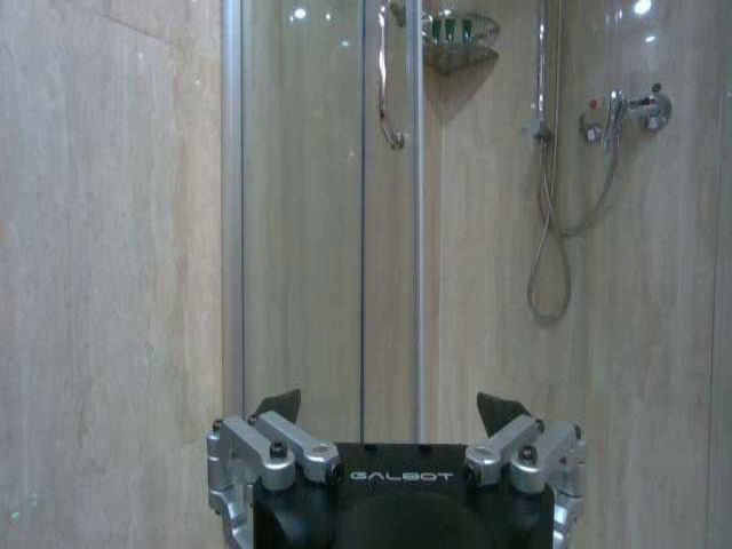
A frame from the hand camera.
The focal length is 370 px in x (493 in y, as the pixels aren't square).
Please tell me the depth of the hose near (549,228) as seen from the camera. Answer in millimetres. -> That's 1186mm.
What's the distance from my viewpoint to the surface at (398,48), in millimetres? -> The surface at (398,48) sits about 538mm away.
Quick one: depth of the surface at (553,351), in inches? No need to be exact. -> 46in.
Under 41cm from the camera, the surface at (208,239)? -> no
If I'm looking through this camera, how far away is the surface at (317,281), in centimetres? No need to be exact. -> Roughly 65cm from the viewpoint.
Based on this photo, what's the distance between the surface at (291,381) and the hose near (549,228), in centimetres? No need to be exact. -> Best guess: 91cm.
